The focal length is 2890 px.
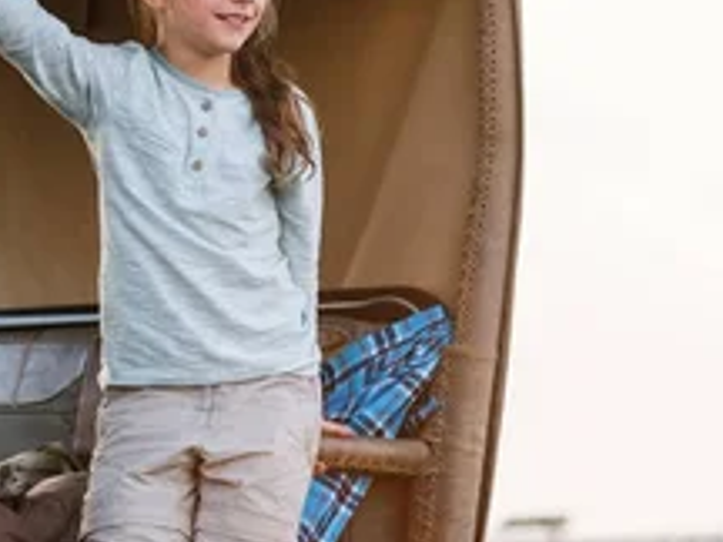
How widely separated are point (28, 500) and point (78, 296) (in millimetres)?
1191

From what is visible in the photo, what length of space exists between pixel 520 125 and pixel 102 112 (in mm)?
840

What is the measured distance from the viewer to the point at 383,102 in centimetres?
532

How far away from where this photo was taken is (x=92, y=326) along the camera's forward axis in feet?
19.2

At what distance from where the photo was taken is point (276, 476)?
176 inches

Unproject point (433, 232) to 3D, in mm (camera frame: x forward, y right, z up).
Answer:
(5099, 127, 68)

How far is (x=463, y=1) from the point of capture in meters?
5.10

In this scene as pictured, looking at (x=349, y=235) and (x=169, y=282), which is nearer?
(x=169, y=282)

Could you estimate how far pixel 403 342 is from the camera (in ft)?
16.1

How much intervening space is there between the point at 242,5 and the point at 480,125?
639 millimetres

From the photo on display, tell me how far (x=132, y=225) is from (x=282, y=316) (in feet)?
0.90

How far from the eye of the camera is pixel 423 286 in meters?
5.09

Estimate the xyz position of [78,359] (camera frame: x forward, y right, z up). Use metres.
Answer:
(5.76, -0.56, -0.18)

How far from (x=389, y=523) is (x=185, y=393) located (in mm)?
553

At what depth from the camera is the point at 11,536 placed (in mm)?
4828

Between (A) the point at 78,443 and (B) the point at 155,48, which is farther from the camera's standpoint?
(A) the point at 78,443

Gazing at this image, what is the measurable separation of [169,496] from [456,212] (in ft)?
2.88

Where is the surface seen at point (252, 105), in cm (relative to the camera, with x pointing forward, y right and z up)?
(463, -17, 26)

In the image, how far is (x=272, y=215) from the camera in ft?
15.2

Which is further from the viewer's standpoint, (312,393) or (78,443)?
(78,443)

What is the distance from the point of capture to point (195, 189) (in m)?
4.53
